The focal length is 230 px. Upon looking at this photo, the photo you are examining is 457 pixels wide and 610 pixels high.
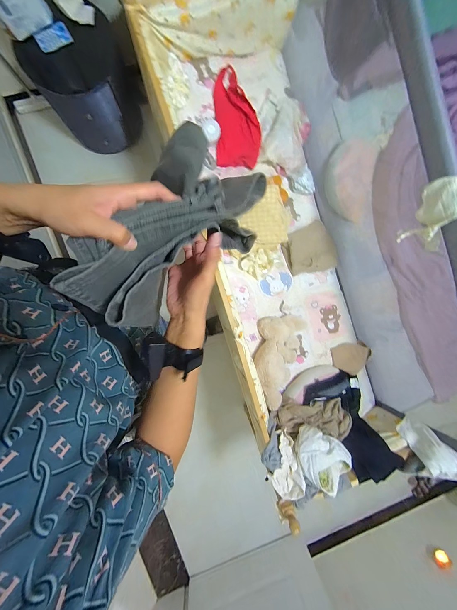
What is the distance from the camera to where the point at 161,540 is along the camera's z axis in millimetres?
1502

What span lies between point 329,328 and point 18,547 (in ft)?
3.574

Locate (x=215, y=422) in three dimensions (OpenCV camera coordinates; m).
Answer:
(-0.101, 0.879, 1.740)

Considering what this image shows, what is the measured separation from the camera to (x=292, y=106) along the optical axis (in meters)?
0.971

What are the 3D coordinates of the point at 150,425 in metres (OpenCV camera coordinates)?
(-0.122, 0.189, 0.363)

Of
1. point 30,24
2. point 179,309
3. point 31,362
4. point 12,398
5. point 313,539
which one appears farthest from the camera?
point 313,539

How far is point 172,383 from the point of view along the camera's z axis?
38.2cm

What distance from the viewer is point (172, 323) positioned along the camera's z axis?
357 mm

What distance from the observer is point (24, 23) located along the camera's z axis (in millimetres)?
918

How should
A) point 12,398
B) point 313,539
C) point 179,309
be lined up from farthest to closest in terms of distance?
point 313,539 > point 179,309 > point 12,398

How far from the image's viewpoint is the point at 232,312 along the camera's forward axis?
818 millimetres

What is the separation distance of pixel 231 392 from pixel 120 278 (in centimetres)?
157.3

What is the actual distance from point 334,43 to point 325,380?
122.7 cm

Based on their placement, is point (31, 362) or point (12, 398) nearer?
point (12, 398)

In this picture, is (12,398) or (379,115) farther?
(379,115)

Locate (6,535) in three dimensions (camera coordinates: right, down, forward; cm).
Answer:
(-15.4, 16.0, 16.1)

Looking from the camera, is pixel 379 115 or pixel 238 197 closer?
pixel 238 197

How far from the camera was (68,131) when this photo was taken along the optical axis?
4.835 feet

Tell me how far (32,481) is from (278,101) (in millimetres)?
1311

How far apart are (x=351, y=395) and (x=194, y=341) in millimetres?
957

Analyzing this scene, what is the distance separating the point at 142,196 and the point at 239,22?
1077 mm

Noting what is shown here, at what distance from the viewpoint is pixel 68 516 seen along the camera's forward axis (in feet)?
0.662

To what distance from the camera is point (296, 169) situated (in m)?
1.012
